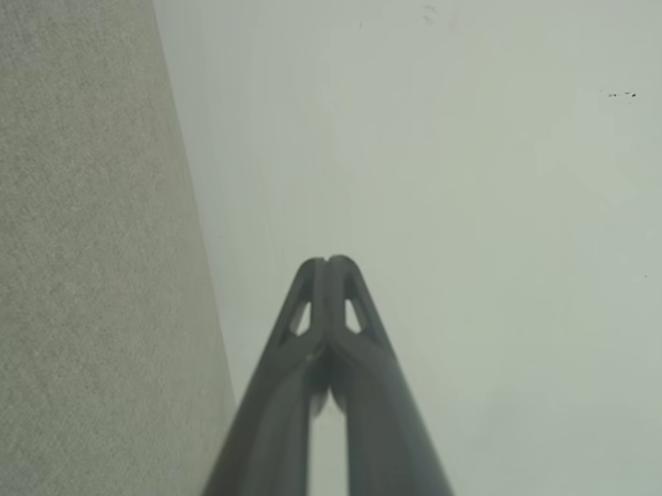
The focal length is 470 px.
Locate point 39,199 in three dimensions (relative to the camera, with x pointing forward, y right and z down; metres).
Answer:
(0.211, -0.130, -0.022)

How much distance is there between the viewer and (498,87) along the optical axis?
571 mm

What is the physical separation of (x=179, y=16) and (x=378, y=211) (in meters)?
0.353

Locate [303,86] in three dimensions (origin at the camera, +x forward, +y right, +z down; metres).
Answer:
(0.584, -0.035, -0.203)

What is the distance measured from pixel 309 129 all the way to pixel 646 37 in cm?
41.5

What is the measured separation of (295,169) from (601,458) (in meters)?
0.787

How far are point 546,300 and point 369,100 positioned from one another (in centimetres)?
42.5

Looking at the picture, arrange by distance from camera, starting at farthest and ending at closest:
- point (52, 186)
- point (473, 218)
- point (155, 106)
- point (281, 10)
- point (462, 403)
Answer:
point (462, 403), point (473, 218), point (281, 10), point (155, 106), point (52, 186)

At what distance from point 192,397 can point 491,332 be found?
542 mm

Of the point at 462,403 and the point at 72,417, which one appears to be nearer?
the point at 72,417

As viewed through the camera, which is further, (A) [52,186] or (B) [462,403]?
(B) [462,403]

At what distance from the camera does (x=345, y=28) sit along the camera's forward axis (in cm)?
54.5

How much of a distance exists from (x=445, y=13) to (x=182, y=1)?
11.93 inches

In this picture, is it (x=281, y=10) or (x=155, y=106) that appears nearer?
(x=155, y=106)

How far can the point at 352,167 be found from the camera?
642 mm

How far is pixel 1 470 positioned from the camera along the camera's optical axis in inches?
7.55

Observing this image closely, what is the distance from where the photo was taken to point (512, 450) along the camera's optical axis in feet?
2.830

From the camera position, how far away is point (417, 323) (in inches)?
30.98

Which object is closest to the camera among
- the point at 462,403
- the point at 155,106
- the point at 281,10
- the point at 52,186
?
the point at 52,186

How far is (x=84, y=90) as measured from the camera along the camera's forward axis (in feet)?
0.804

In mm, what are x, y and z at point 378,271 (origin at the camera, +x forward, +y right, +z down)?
(733, 73, 36)

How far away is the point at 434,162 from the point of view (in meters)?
0.632

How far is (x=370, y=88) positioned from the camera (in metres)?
0.582
